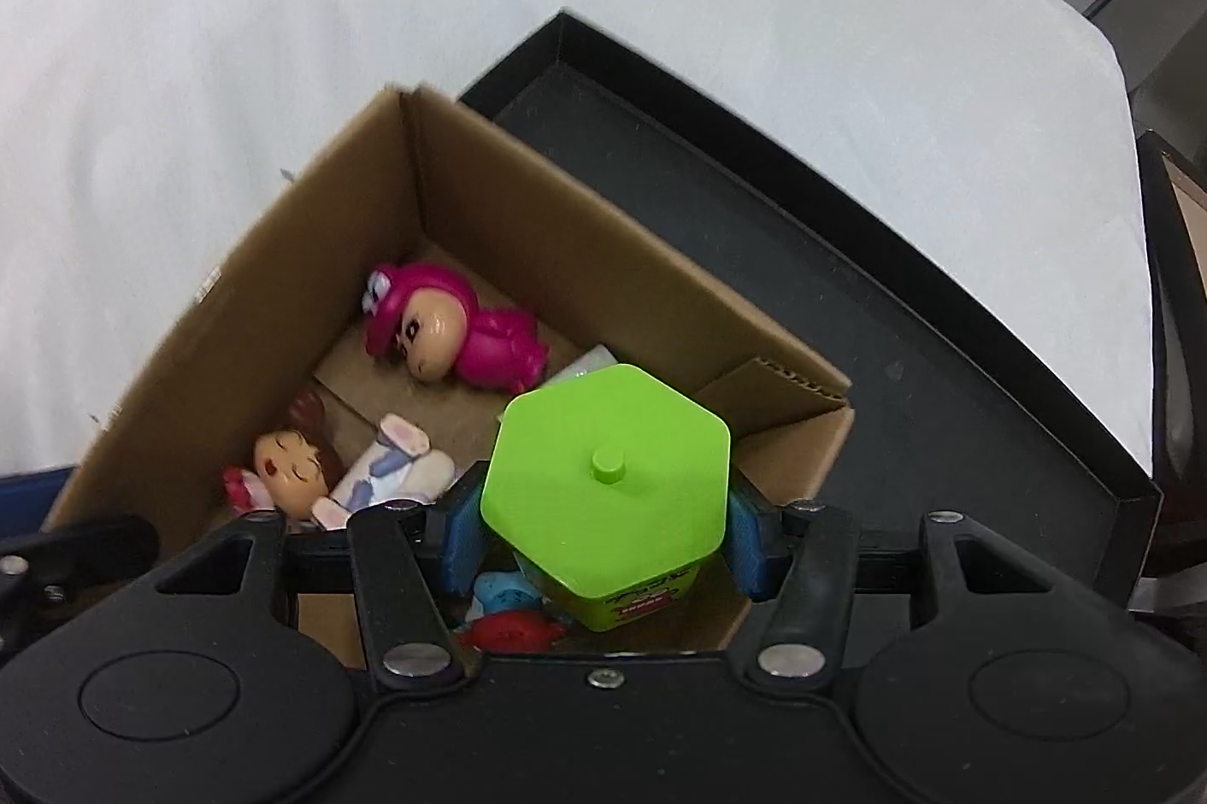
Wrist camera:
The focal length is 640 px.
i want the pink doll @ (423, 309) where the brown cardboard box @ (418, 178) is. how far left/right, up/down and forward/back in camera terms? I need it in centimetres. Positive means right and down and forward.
[-0.3, -4.5, 0.1]

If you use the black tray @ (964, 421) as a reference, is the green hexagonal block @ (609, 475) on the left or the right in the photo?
left

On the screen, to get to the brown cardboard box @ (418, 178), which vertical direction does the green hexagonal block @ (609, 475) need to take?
up

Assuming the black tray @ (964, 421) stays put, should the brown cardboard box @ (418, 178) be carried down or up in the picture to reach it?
down

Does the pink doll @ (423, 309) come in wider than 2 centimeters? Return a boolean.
True

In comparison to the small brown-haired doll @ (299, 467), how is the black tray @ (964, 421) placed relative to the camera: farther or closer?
farther

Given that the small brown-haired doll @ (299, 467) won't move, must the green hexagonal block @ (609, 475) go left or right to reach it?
left

